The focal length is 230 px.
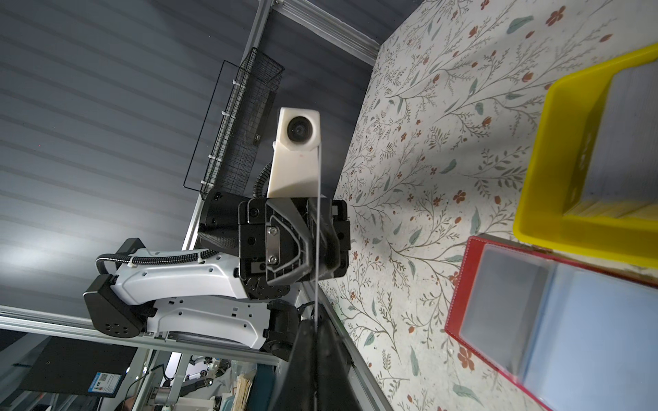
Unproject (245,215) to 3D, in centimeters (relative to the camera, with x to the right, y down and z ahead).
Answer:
(-6.2, 1.2, 19.7)

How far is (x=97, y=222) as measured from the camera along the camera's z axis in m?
0.62

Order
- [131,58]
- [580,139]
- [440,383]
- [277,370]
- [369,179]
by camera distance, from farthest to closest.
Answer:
1. [277,370]
2. [131,58]
3. [369,179]
4. [440,383]
5. [580,139]

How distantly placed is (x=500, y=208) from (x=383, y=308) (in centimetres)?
21.6

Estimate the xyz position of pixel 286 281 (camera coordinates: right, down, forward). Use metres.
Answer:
(-0.022, 0.052, 0.159)

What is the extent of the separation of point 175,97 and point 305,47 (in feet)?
1.35

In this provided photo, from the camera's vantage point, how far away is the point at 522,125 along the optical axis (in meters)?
0.25

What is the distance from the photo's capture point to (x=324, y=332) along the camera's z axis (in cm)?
8.5

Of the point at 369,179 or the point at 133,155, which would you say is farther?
the point at 133,155

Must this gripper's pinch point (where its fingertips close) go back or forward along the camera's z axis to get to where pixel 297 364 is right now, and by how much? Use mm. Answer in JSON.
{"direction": "back", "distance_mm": 25}

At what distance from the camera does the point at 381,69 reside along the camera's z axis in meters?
0.67

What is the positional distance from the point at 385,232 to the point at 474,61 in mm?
281

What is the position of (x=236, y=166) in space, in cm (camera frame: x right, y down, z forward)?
(-24.4, -9.7, 69.1)

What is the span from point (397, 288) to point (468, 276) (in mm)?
125

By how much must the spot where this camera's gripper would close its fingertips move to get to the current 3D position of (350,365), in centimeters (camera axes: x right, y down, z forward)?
(5.8, 22.1, 31.0)

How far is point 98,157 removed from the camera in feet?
2.00

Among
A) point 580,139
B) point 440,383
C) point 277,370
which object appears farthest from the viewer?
point 277,370

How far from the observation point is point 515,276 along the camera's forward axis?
204 millimetres

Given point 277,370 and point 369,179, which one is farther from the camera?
point 277,370

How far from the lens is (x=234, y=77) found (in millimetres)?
670

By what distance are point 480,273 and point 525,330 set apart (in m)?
0.06

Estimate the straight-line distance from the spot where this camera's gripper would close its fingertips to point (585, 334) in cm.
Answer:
19.8

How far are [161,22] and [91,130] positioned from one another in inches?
12.84

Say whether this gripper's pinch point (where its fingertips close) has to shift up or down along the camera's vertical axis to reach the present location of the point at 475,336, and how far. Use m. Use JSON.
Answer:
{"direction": "down", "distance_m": 0.072}

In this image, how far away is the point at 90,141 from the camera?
1.978ft

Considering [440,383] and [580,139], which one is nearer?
[580,139]

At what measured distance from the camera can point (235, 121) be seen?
67.7cm
